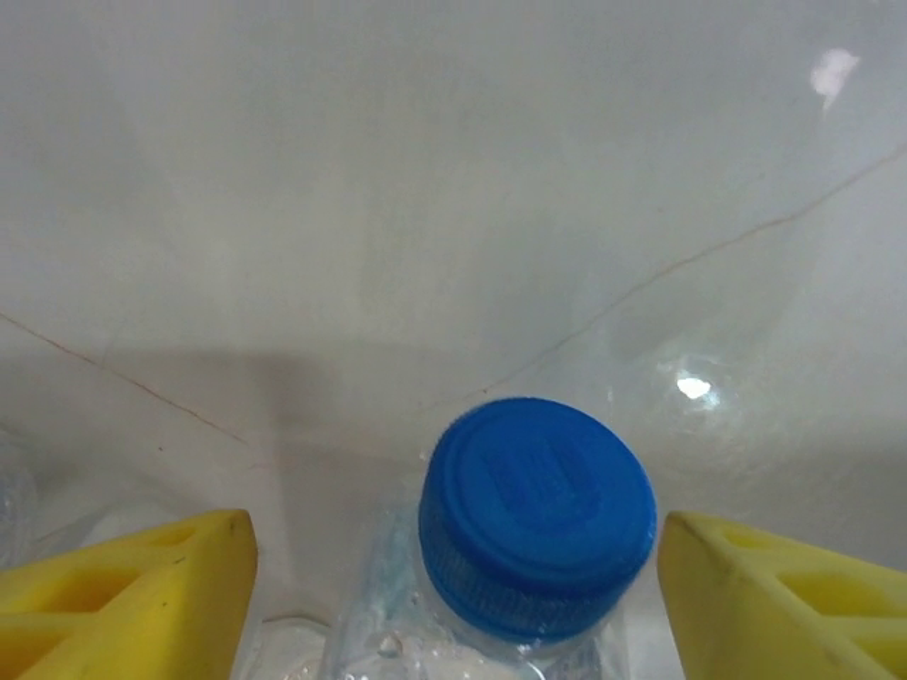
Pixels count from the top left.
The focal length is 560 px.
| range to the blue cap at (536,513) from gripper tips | 29 millimeters |
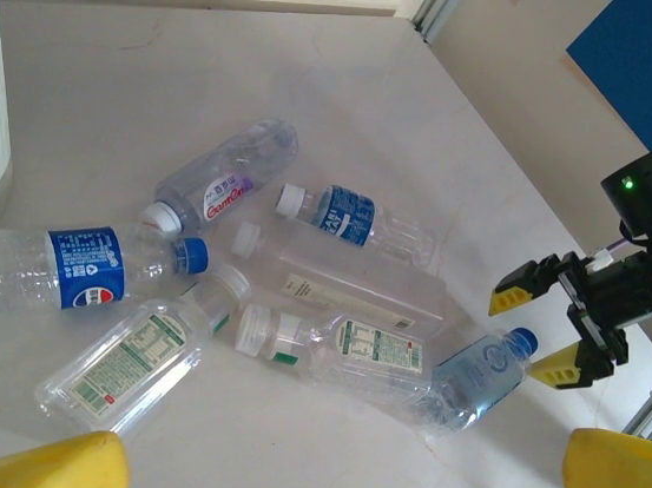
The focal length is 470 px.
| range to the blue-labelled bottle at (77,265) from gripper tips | 286 millimeters |
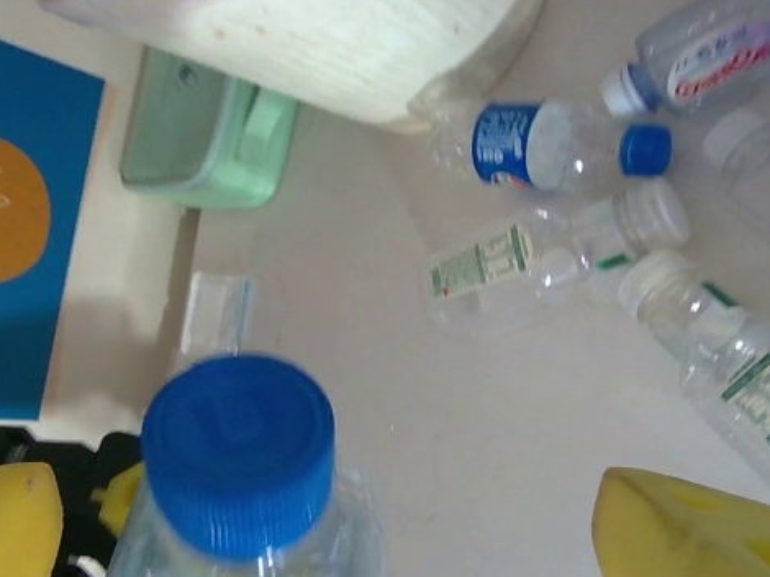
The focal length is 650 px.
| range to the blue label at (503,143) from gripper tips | 357 millimeters |
